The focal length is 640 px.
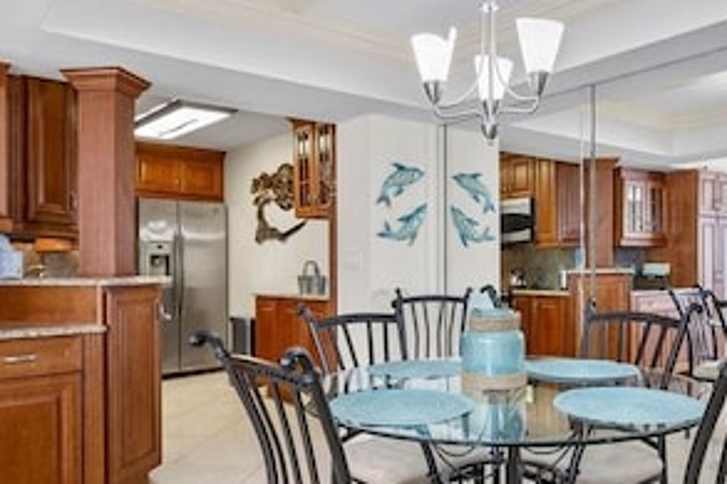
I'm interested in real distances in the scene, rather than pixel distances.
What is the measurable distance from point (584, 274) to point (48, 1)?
3313 millimetres

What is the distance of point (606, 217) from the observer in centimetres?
398

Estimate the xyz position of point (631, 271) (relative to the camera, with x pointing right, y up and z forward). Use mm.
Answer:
(1726, -191, 3941)

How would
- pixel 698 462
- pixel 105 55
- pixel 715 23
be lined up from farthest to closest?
pixel 105 55, pixel 715 23, pixel 698 462

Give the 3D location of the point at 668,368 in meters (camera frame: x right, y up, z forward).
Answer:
(1.23, -0.51, 2.46)

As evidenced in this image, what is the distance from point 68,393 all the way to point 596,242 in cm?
310

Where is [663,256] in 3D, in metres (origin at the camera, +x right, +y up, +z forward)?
(1.84, -0.09, 3.74)

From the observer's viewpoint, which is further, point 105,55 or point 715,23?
point 105,55

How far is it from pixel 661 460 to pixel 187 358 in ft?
16.8

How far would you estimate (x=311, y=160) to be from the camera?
5151 millimetres

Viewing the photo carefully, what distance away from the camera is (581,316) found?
4351 millimetres

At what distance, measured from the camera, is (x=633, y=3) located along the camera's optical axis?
2.98m

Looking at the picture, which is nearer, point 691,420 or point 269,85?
point 691,420

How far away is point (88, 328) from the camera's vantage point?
308 cm

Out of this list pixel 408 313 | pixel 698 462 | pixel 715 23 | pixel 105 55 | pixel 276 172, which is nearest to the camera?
pixel 698 462

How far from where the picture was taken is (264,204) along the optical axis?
646 cm

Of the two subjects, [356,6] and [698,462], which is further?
[356,6]

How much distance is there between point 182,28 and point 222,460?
247 cm

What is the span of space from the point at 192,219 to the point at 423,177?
9.33 feet

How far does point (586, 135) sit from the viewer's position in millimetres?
3912

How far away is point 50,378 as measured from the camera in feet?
9.76

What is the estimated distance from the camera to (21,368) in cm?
289

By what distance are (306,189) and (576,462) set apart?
3.54 m
